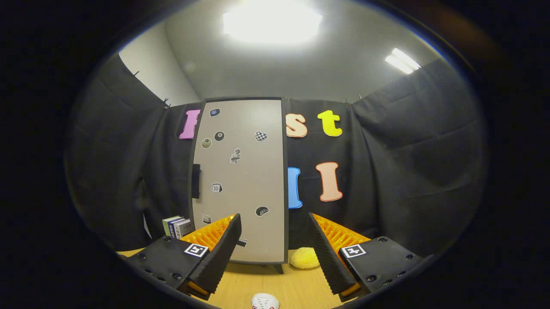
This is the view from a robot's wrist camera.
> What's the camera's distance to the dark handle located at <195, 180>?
Approx. 18.3 inches.
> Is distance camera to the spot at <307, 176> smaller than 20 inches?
No.
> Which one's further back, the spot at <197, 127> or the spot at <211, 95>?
The spot at <211, 95>.
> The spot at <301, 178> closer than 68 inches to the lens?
Yes.
